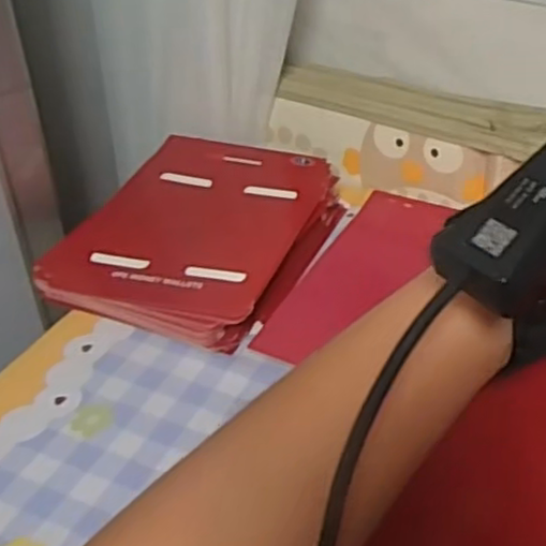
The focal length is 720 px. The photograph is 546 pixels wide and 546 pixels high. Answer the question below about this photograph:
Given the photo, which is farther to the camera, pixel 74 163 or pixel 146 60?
pixel 74 163

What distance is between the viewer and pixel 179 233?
0.749 metres

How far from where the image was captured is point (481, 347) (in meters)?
0.252

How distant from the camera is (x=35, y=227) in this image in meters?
0.773

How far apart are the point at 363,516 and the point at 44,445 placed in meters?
0.407

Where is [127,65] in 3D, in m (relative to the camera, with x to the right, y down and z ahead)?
(-0.169, -0.250, 0.887)

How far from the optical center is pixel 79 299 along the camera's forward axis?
706 mm

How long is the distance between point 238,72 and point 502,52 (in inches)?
11.64

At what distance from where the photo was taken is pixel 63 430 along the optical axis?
1.996 feet

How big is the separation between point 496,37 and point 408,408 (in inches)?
24.04

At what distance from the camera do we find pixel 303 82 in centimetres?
82.9

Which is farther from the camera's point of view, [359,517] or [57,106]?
[57,106]

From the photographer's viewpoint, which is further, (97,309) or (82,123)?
(82,123)

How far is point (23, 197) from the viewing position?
0.747 m

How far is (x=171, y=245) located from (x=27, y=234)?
0.143 m

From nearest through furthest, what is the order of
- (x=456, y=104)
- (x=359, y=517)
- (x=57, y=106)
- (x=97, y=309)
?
1. (x=359, y=517)
2. (x=97, y=309)
3. (x=456, y=104)
4. (x=57, y=106)

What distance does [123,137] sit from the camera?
95.8 cm

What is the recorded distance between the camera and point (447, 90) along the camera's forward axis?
808 millimetres

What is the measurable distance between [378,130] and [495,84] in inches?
5.61

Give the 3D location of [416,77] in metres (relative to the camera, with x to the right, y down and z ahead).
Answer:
(0.170, -0.233, 0.827)

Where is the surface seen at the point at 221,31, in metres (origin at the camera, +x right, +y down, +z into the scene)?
(-0.054, -0.263, 0.785)

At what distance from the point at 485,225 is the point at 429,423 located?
7.6cm

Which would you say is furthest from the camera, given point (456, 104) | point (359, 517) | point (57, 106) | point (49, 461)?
point (57, 106)
